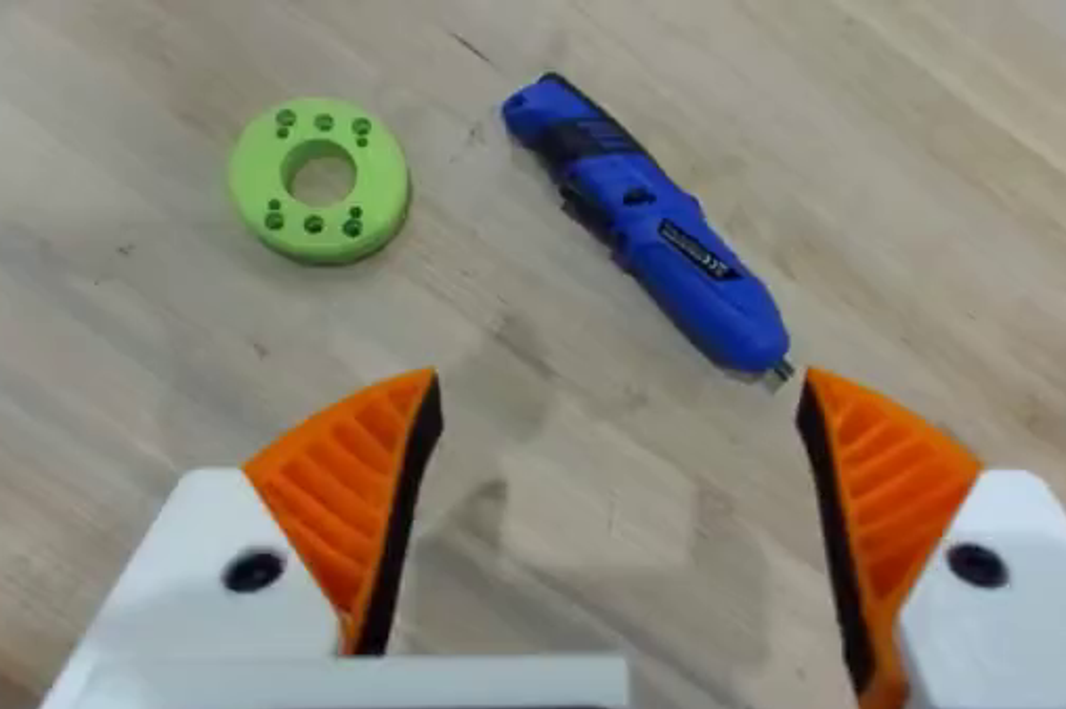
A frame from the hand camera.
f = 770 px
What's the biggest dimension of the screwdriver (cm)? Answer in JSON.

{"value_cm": 21.7}

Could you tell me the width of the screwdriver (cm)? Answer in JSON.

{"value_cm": 5.4}

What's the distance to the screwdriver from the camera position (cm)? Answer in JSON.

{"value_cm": 40.5}

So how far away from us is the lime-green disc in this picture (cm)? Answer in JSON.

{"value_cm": 41.5}

